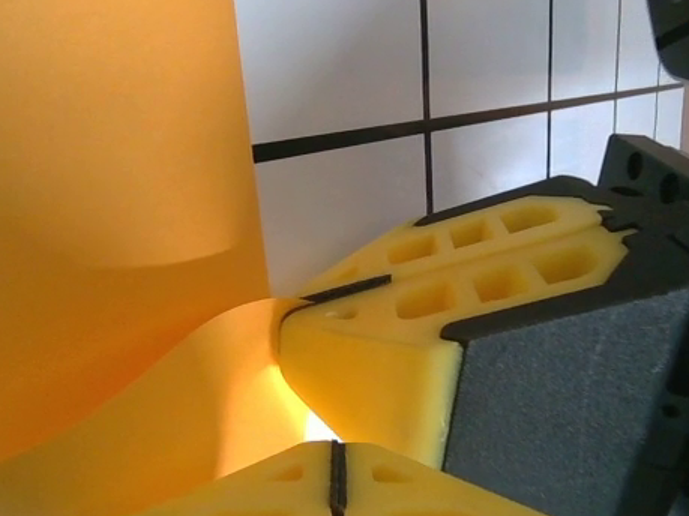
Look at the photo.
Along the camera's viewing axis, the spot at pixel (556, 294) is 9.3 cm out.
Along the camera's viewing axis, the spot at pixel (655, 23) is 11.5 cm out.
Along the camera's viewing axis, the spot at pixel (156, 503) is 10.6 cm out.
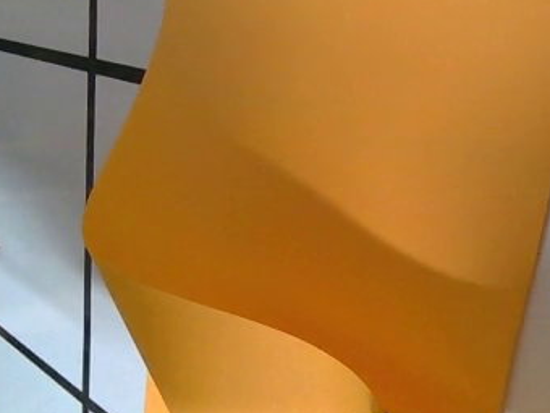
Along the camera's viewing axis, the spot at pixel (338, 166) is 11.9 cm out.
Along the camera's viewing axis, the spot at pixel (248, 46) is 13.4 cm out.
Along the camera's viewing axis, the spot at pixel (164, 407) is 17.5 cm out.
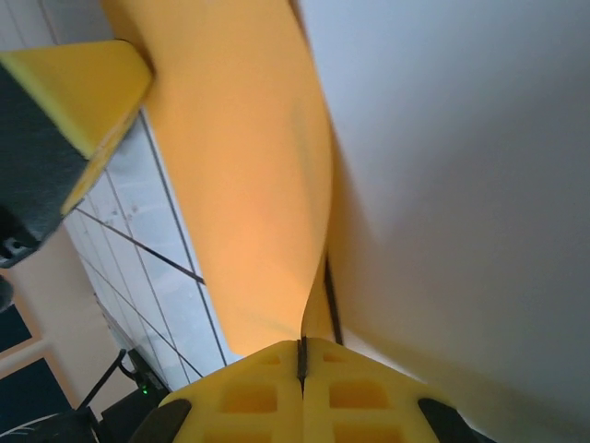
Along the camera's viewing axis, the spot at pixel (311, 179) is 9.0 cm out.
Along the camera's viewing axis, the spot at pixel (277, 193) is 10.4 cm out.
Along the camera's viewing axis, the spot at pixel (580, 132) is 4.7 cm out.
